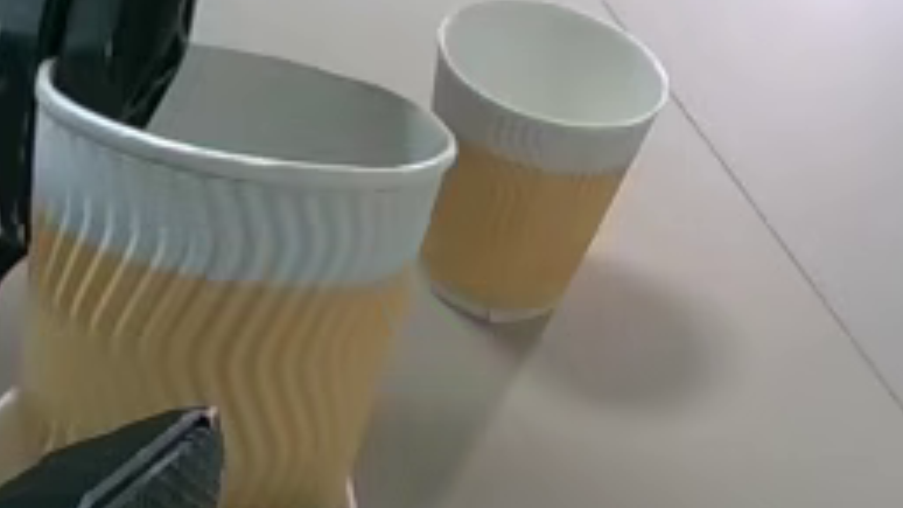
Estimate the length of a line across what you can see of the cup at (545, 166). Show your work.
Actual span ≈ 9.8 cm
Edges: (535, 316), (556, 9)
Apparent span = √((556 - 535)² + (316 - 9)²) = 308 px
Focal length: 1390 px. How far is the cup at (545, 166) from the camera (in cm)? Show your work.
Depth = focal length · actual span / apparent span = 1390 · 9.8 / 308 = 44.2 cm
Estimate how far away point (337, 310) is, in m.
0.21
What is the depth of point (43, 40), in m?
0.23
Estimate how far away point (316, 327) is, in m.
0.21
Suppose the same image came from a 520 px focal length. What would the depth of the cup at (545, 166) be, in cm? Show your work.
Depth = focal length · actual span / apparent span = 520 · 9.8 / 308 = 16.5 cm
